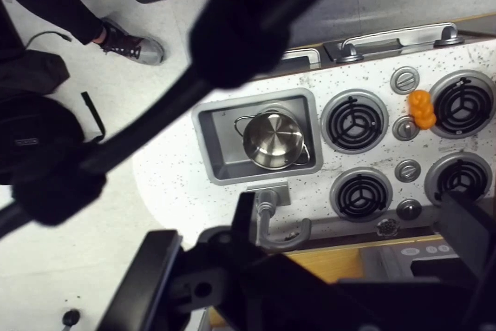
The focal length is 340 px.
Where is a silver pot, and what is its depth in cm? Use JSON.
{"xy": [274, 145], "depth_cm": 72.5}
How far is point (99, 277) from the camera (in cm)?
157.5
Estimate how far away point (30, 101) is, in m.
1.256
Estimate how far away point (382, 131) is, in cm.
67.5
